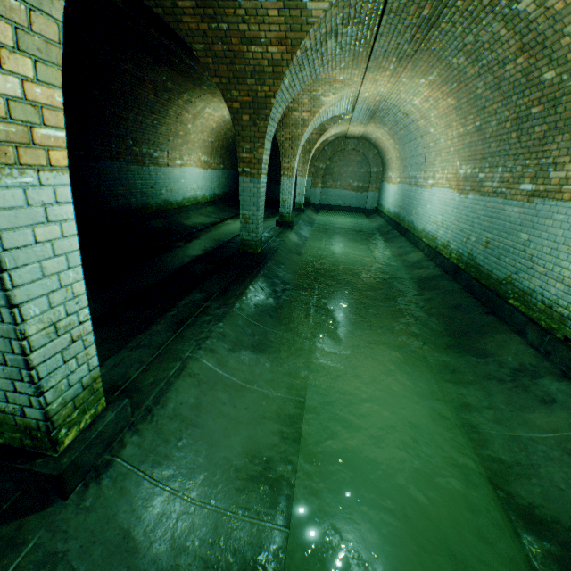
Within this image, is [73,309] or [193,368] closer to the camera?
[73,309]

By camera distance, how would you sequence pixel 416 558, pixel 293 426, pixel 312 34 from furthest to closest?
1. pixel 312 34
2. pixel 293 426
3. pixel 416 558

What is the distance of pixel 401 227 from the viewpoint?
468 inches

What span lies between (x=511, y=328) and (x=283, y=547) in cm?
440

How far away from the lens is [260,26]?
419 centimetres

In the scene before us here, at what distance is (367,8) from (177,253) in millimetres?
6811

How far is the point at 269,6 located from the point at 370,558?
6107 millimetres

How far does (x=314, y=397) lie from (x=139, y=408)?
6.12 ft

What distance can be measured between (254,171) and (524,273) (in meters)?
5.00

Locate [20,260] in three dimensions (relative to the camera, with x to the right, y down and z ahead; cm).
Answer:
(-129, -12, 139)

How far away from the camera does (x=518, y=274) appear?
4.59 m

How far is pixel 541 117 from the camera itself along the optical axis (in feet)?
13.9

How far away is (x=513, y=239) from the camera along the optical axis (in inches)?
190

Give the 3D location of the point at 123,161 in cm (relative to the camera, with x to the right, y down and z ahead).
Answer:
(-499, -381, 880)

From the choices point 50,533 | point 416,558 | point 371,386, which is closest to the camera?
point 50,533

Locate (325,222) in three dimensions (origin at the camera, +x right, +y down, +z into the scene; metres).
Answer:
(2.13, -3.37, 15.29)

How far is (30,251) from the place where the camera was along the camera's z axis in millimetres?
1432

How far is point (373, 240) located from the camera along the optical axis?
1170 centimetres

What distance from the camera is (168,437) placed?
7.64ft

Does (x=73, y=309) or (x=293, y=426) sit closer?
(x=73, y=309)

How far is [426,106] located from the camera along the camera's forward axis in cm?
779

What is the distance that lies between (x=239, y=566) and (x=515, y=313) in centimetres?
482

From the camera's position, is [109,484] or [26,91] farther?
[109,484]
